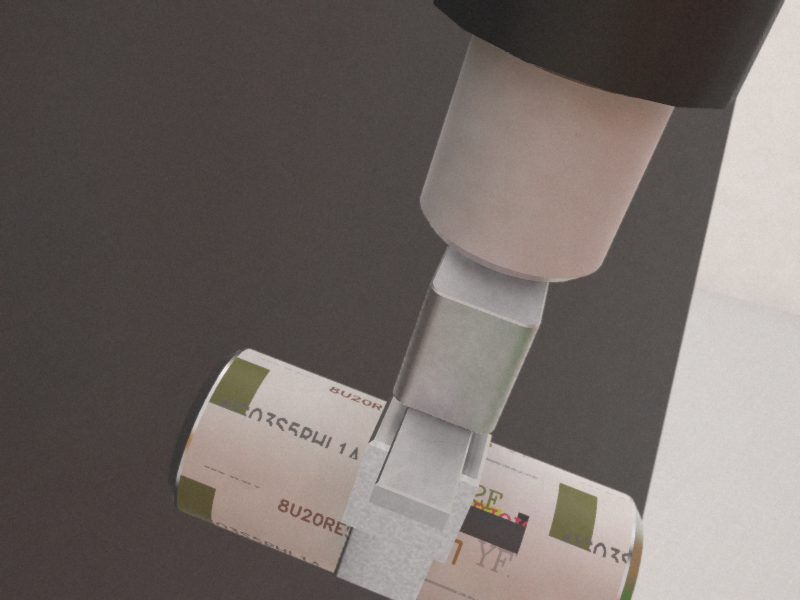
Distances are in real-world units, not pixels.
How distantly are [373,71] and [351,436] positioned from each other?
20.5 cm

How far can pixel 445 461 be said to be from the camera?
0.184 meters

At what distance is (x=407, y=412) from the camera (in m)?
0.194

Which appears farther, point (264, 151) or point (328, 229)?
point (328, 229)

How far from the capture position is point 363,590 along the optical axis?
1.739 ft

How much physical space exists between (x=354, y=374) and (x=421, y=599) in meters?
0.215

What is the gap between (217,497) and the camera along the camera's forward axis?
0.242 m

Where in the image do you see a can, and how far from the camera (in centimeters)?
[303, 463], 23.8 centimeters

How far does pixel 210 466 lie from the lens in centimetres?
24.0

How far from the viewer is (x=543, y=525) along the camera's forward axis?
0.775 feet

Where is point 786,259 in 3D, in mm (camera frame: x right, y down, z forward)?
(1379, -145, 3055)

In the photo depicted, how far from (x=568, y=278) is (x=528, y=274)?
0.010 metres

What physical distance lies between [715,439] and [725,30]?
7.544 feet

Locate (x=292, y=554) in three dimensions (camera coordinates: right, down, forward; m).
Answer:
(-0.032, 0.075, 0.251)

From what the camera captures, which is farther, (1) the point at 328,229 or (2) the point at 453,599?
(1) the point at 328,229

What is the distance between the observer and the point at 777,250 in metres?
3.063

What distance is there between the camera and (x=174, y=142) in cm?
31.3

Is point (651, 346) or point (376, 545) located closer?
point (376, 545)
